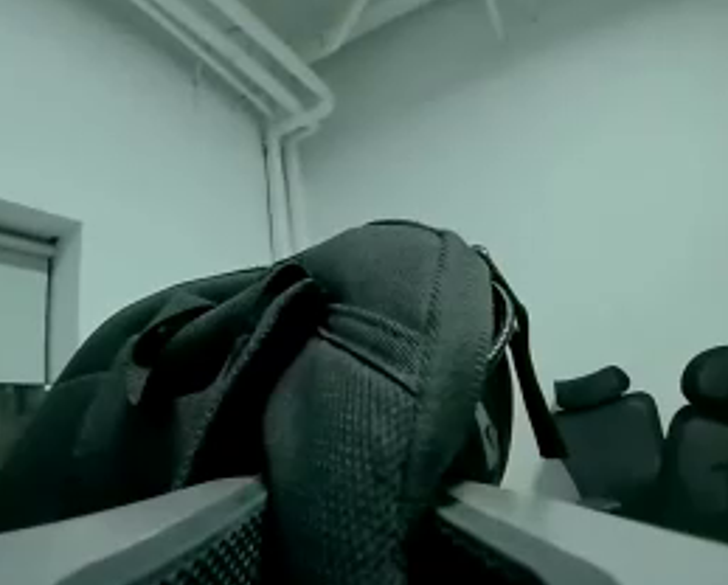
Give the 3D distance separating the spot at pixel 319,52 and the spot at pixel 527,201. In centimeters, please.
I'd say 149 centimeters.
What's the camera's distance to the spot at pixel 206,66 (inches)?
That's 85 inches.
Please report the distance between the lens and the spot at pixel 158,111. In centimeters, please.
The depth is 180 centimeters.
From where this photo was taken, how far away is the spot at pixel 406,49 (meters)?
I'd say 2.68 meters.
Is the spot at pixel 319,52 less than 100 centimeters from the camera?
No.
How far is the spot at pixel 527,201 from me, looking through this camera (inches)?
Maybe 89 inches.
